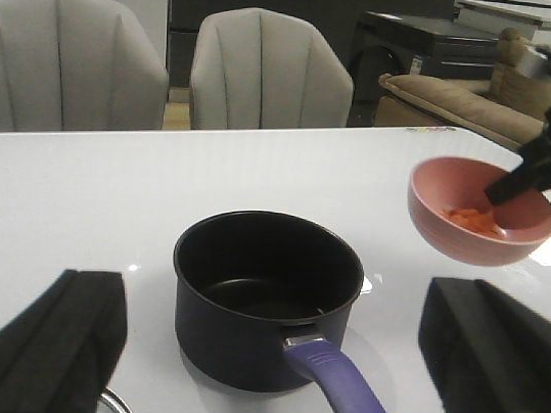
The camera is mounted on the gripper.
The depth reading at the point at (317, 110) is 144 centimetres.
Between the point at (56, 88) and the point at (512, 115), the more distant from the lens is the point at (512, 115).
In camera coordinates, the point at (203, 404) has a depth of 41 centimetres.
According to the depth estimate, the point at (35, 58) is 121 centimetres from the camera.
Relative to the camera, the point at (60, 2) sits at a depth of 123 centimetres.
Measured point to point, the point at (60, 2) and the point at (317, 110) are 72 centimetres apart.
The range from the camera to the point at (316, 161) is 89 centimetres.
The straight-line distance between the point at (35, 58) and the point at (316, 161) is 78 centimetres.
